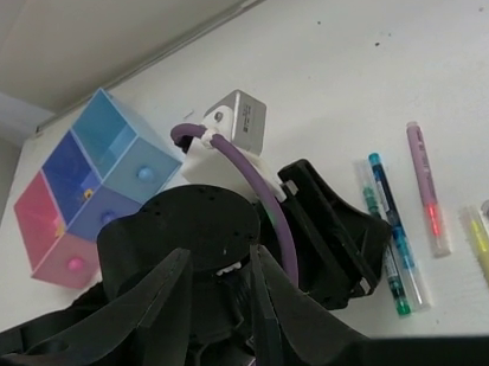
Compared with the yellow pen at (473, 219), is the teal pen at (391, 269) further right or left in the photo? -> Left.
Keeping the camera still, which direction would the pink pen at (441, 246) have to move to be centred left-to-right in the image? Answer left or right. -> Left.
